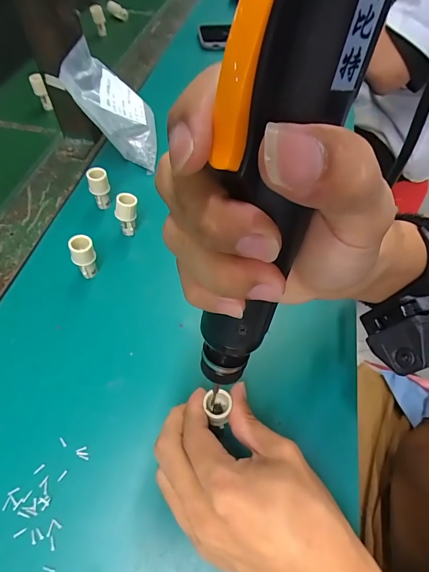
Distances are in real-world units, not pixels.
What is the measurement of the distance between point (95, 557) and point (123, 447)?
62 mm

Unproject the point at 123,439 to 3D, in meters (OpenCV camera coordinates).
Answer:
(-0.064, 0.109, 0.255)

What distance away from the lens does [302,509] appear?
0.604 ft

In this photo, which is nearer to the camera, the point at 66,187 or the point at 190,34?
the point at 66,187

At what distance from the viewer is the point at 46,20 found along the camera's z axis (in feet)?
1.083

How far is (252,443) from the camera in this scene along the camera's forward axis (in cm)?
21.6

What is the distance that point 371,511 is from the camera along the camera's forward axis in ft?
1.241

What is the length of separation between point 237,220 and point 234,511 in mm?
148

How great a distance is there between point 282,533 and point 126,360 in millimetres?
164

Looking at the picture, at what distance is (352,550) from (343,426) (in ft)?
0.343

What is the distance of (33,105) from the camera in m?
0.488

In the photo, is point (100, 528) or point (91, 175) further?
point (91, 175)

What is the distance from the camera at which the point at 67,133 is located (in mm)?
429

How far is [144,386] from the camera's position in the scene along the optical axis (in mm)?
276

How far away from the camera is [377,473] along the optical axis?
40.3cm

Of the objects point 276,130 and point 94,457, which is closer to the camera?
point 276,130

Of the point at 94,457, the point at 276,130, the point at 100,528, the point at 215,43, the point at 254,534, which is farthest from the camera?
the point at 215,43

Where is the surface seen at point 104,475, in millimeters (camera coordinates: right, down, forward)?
(-74, 127, 242)

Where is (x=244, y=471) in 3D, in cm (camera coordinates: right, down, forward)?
(1.6, 9.7, 18.9)

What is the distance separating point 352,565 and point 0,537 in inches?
8.00

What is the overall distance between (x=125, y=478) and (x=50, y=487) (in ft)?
0.158

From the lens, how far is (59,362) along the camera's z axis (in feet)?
0.936

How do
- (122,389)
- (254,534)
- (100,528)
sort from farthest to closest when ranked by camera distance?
(122,389)
(100,528)
(254,534)
